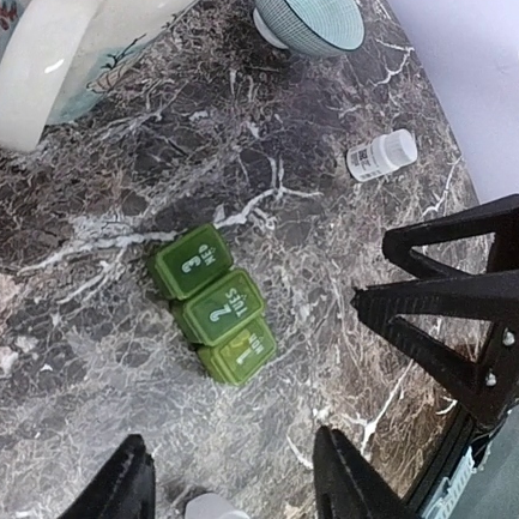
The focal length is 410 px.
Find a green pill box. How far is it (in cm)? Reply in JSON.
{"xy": [194, 260], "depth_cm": 21.7}
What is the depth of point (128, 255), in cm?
22.3
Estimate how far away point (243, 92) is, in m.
0.297
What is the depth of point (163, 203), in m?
0.242
